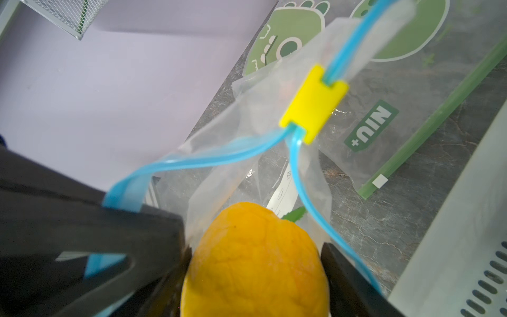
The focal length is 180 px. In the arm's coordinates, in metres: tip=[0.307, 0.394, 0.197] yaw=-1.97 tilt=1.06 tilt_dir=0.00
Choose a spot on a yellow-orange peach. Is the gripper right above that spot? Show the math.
Yellow-orange peach: at (252, 277)
Going straight down, the gripper lands at: (255, 255)
Error right in the image ≈ 0.015 m
Error up in the image ≈ -0.007 m
Image right, in the arm's axes = (cos(yaw), sin(yaw)) = (cos(-1.97), sin(-1.97)) = (-0.389, -0.921)
Image up, in the arm's axes = (-sin(yaw), cos(yaw)) = (0.921, -0.389)
Move = error right × image right + error up × image up = 0.015 × (-0.389, -0.921) + (-0.007) × (0.921, -0.389) = (-0.012, -0.011) m
Goal = tip + move = (0.307, 0.394) + (-0.012, -0.011) = (0.295, 0.383) m
Distance to move = √((-0.012)² + (-0.011)²) = 0.016 m
Lined up (within 0.02 m)? 0.016 < 0.02, so yes
